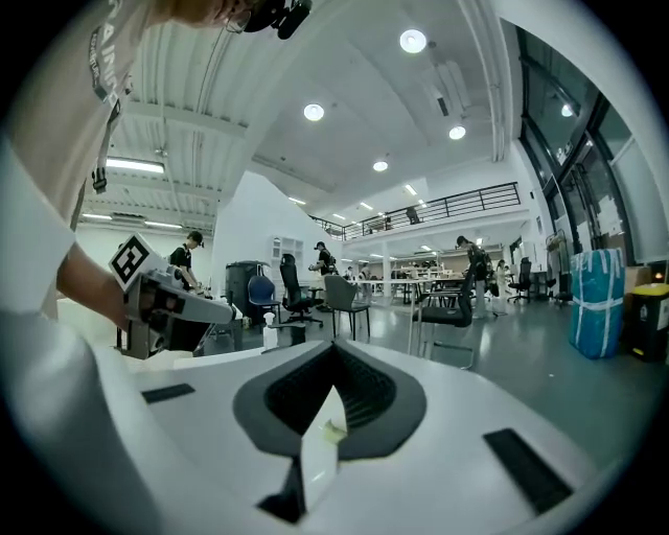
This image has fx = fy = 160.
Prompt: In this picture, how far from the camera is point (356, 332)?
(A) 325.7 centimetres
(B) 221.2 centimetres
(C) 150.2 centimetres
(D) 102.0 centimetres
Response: (B)

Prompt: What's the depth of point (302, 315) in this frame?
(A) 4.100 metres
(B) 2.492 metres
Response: (B)

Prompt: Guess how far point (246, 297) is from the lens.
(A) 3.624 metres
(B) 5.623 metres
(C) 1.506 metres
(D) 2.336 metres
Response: (D)

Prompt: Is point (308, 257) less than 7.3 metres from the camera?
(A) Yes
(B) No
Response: (A)

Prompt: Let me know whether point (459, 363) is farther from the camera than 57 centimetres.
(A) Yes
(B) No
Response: (A)

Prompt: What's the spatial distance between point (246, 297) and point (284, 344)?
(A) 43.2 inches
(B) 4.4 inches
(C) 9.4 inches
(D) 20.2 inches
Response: (A)

